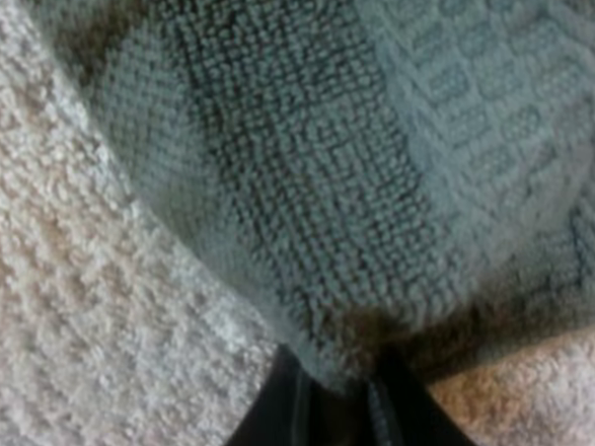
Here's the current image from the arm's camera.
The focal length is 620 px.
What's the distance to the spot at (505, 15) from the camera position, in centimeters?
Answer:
about 9.6 cm
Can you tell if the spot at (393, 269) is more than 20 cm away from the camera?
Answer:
no
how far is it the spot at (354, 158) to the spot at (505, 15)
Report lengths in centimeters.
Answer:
about 3.2 cm
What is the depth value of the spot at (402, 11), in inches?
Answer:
about 3.8 in
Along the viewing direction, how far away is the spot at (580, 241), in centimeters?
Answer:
about 10.4 cm
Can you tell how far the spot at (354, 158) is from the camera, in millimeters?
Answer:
about 100 mm
